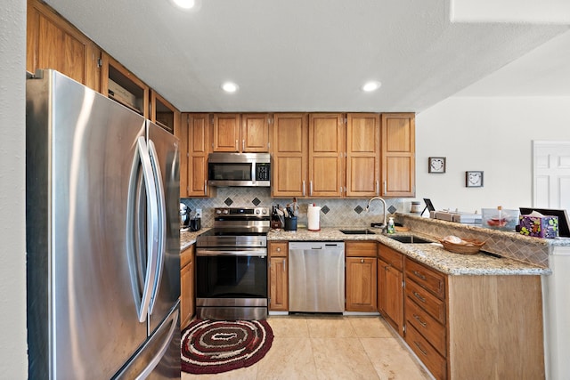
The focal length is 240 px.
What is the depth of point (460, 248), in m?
1.914
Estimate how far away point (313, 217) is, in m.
3.012
